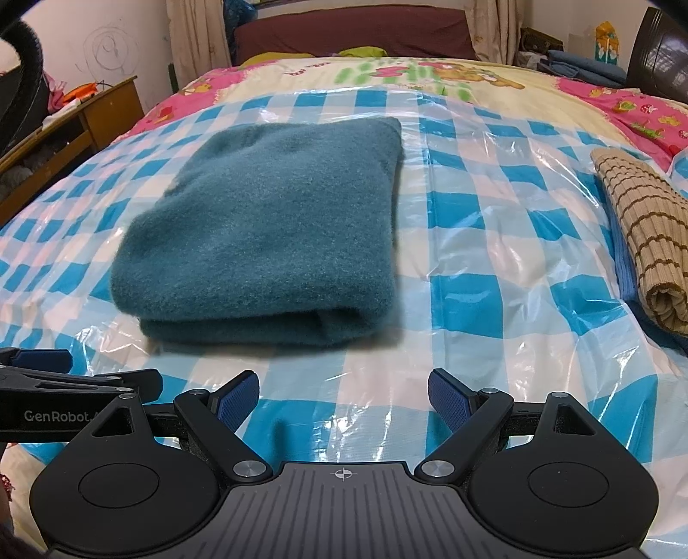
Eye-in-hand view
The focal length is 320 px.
What is the depth separation between point (x=441, y=428) and point (x=337, y=354), the farther of the two?
(A) 1.8 cm
(B) 0.8 cm
(C) 3.8 cm
Answer: (C)
How far is point (x=476, y=397) from point (x=337, y=354)?
(A) 11.7 cm
(B) 20.1 cm
(C) 3.9 cm
(D) 6.7 cm
Answer: (A)
Give me the range from the camera to point (x=476, y=397).
(A) 4.7 cm
(B) 6.6 cm
(C) 3.3 cm
(D) 9.3 cm
Answer: (D)
Find the depth of point (x=558, y=239).
(A) 16.9 cm
(B) 11.6 cm
(C) 24.6 cm
(D) 8.0 cm
Answer: (C)
Camera distance of point (x=371, y=446)?
(A) 23.8 cm
(B) 15.7 cm
Answer: (B)
hey which is further back, point (x=330, y=173) or point (x=569, y=197)
(A) point (x=330, y=173)
(B) point (x=569, y=197)
Answer: (B)
How far are point (x=441, y=428) and point (x=330, y=173) from each other?
(A) 18.9 cm
(B) 33.3 cm
Answer: (A)
